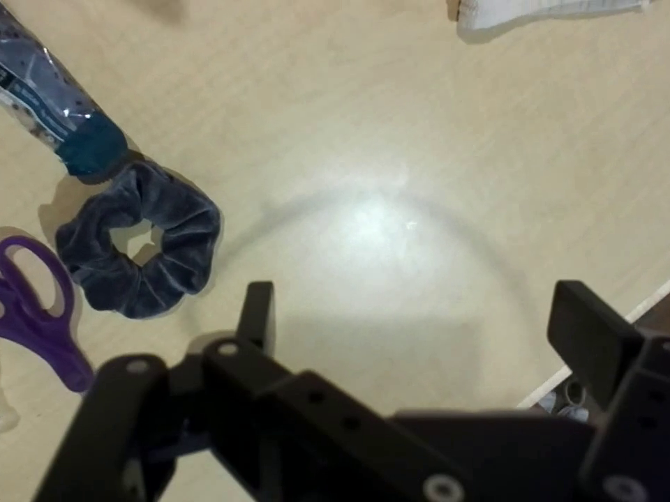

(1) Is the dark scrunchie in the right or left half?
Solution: Left
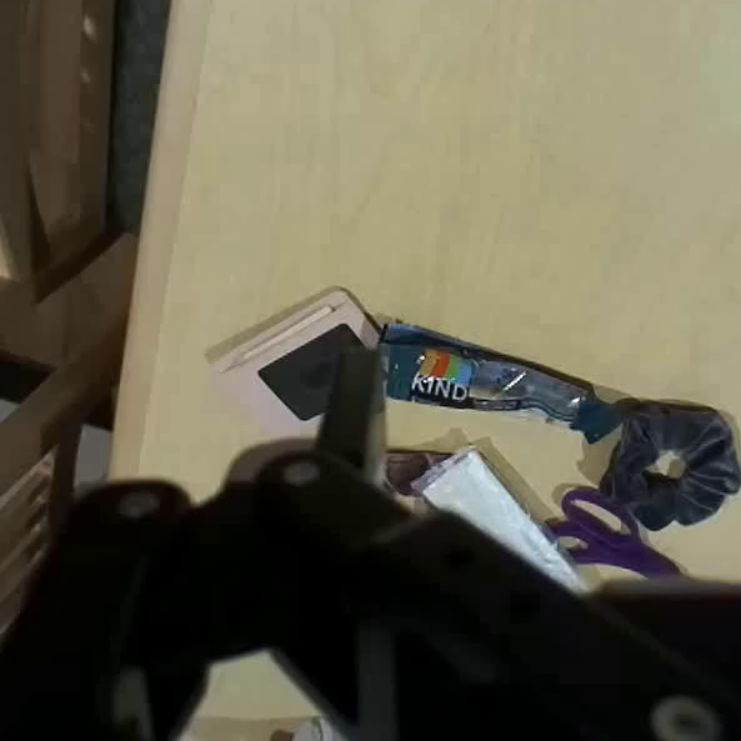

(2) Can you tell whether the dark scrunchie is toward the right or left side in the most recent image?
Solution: Right
